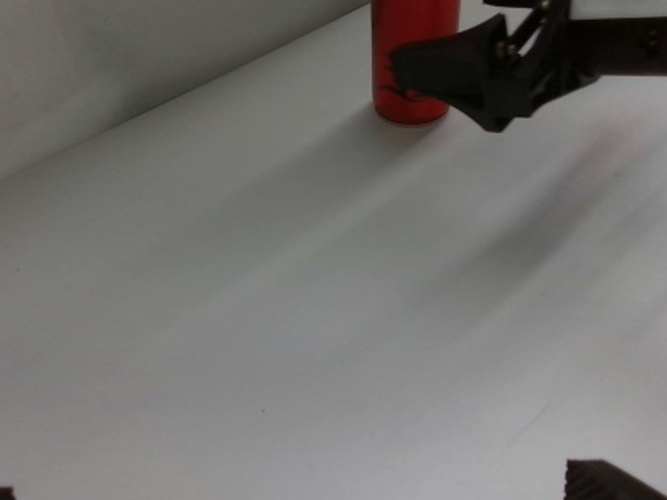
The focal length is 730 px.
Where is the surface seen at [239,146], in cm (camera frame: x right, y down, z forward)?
(-6.0, -6.5, 46.4)

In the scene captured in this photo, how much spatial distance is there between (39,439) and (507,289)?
0.784ft

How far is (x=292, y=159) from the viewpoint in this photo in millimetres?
451

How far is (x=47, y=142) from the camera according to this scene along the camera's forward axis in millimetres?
490

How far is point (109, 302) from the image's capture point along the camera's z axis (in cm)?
39.8

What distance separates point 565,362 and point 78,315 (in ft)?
0.823

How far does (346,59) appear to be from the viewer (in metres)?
0.514

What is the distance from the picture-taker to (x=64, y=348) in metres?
0.382

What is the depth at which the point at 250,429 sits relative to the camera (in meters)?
0.341

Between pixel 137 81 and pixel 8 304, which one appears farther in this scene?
pixel 137 81

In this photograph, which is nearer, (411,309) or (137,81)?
(411,309)

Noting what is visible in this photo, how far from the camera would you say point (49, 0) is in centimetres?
44.0

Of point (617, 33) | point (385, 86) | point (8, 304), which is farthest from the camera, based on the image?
point (385, 86)

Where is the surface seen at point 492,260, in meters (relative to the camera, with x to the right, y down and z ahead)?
(0.083, 0.006, 0.384)

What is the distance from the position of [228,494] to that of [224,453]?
1.9 centimetres

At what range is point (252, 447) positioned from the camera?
335 millimetres

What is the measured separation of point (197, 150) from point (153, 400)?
0.174m

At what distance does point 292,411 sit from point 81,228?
182mm

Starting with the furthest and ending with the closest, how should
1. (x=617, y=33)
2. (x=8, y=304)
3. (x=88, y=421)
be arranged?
(x=8, y=304)
(x=88, y=421)
(x=617, y=33)

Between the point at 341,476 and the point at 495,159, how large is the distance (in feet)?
0.695

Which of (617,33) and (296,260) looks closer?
(617,33)

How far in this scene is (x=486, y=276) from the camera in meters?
0.377

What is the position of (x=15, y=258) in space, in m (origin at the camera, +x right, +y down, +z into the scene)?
(-0.184, 0.005, 0.426)
